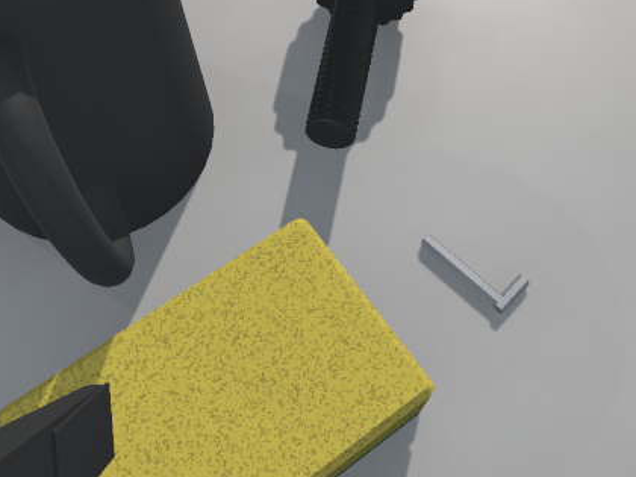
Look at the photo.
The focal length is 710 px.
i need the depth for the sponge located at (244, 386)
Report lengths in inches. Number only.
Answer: 6.9
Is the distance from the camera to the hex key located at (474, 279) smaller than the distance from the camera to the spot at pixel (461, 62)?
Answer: yes
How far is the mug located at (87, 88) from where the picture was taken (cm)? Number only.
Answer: 16.2
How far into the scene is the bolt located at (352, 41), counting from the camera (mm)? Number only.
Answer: 220
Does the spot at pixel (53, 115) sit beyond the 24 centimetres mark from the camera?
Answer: no
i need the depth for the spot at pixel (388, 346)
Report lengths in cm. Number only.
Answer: 17.7
